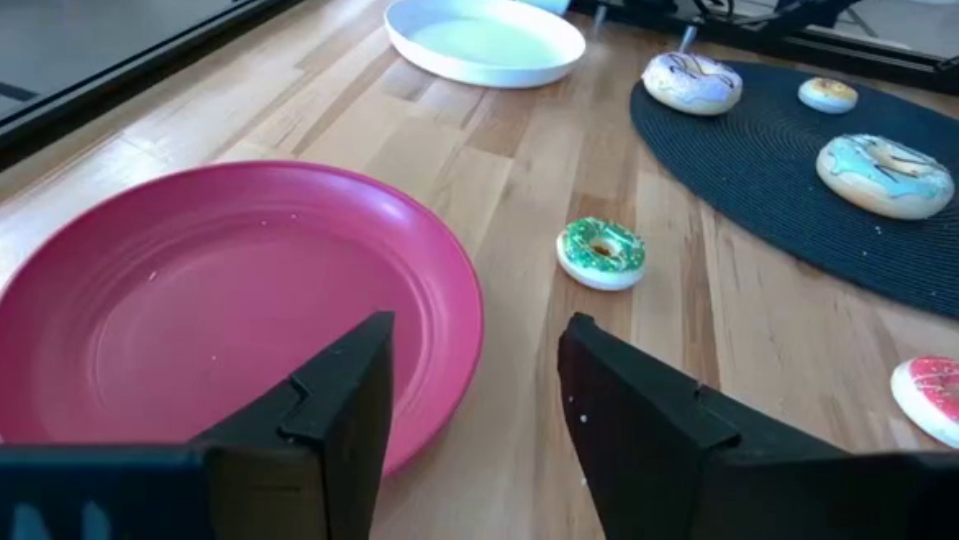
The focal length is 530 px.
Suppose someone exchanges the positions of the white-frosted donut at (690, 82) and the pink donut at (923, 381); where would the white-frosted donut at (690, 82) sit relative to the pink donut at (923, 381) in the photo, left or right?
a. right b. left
a

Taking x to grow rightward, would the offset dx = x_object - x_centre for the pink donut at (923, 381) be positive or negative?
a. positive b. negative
a

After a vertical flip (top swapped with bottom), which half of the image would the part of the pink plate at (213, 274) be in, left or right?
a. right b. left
b

